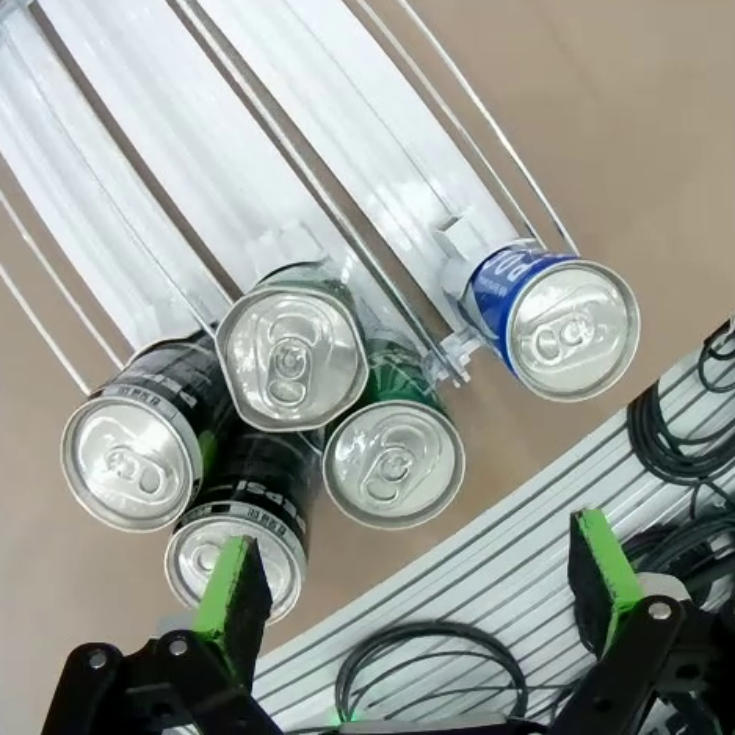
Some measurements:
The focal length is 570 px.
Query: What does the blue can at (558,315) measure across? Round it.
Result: ~2 inches
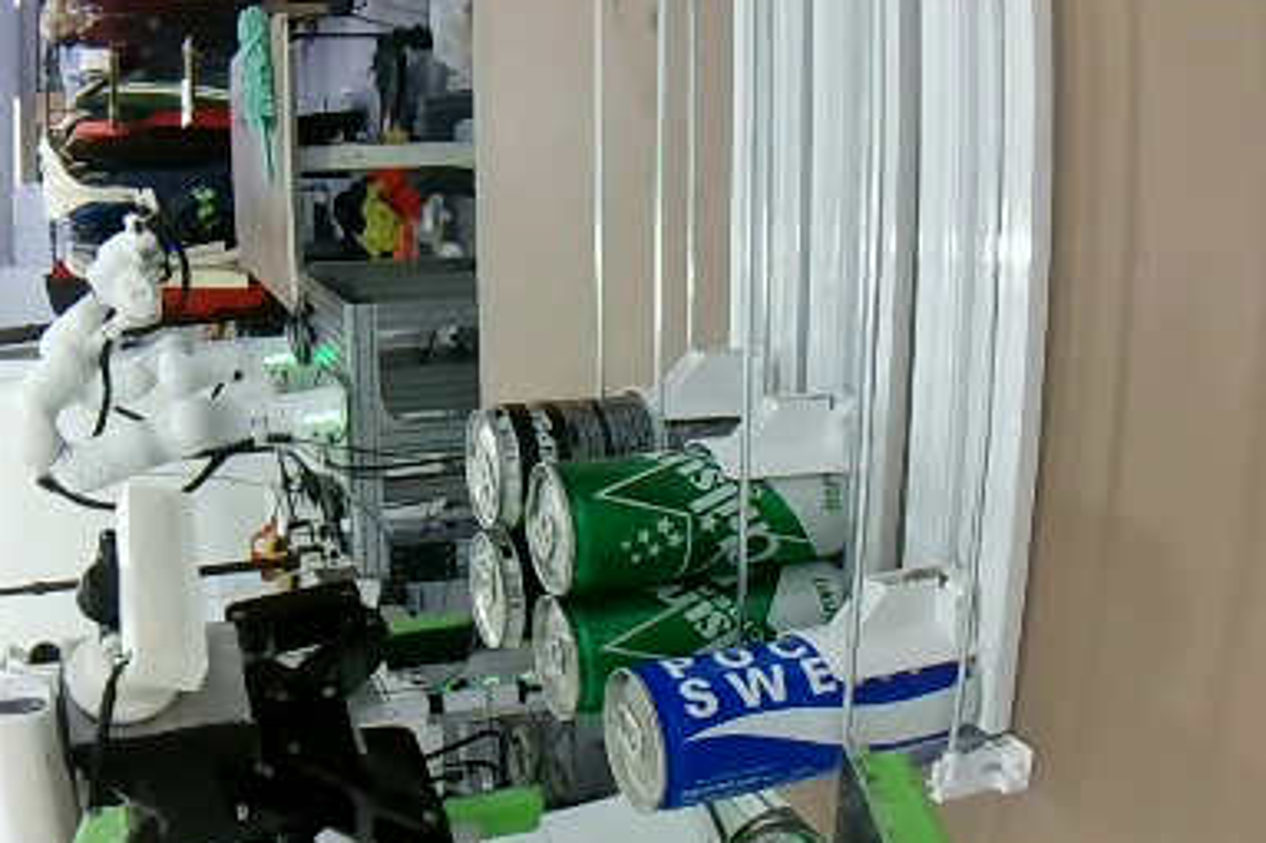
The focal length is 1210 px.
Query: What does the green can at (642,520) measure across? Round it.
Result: ~2 inches
